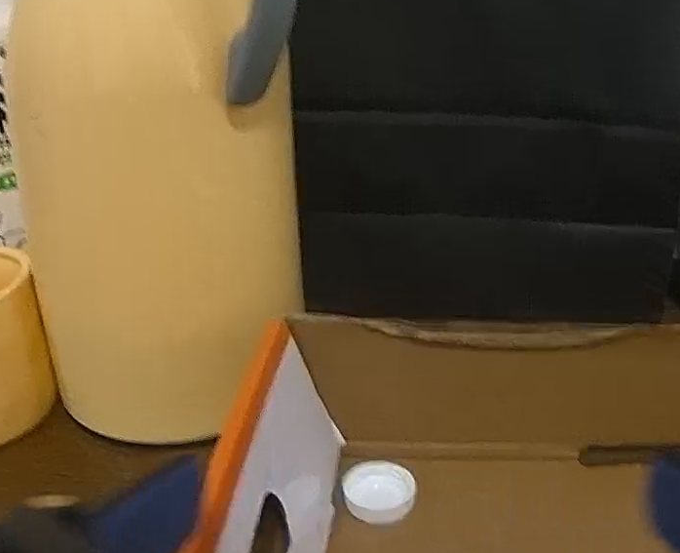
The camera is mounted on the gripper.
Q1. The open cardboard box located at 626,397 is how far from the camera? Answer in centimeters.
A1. 30 centimeters.

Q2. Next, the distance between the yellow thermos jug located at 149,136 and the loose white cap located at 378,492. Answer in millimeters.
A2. 171 millimeters.

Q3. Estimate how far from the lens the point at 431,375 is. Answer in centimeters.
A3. 30 centimeters.

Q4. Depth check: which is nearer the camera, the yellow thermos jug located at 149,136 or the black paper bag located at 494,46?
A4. The yellow thermos jug.

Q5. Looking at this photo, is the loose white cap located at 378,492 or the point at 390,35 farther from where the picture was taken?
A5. The point at 390,35.

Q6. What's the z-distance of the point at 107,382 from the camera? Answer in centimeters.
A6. 33 centimeters.

